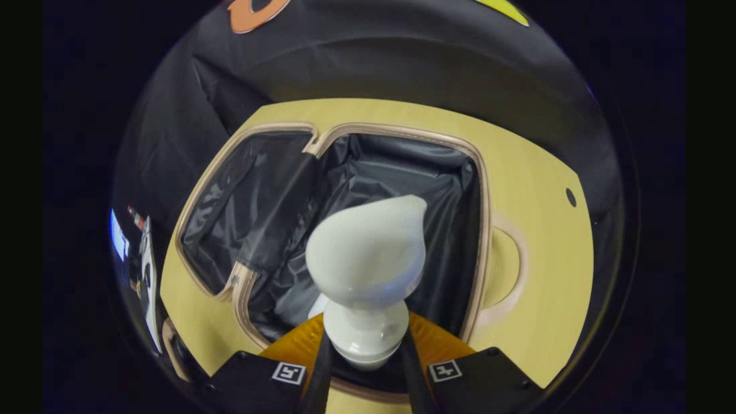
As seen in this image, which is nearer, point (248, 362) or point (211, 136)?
point (248, 362)

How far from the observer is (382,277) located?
65 mm

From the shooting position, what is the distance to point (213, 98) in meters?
0.371

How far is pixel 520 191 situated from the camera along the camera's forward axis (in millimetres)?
314

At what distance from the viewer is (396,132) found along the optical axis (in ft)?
1.016

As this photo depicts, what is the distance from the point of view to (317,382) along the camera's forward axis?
0.192ft

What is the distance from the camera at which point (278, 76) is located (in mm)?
376

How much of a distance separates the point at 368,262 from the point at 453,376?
2.41 inches

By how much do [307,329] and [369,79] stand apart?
1.730ft

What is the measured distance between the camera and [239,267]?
0.756ft

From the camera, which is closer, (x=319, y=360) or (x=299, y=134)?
(x=319, y=360)

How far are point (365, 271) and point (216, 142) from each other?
25.35 inches

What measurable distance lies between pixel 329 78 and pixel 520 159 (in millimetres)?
444

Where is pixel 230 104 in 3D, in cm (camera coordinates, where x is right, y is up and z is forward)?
(-32.6, 30.0, 40.5)

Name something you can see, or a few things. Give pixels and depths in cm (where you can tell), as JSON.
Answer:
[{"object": "white pump bottle", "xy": [368, 267], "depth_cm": 6.7}, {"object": "desk", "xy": [538, 240], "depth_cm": 26.4}, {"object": "open suitcase", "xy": [481, 193]}]

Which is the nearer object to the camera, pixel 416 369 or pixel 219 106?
pixel 416 369

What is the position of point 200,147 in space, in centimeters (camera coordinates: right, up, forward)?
(-47.8, 21.9, 48.1)

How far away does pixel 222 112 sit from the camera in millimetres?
415
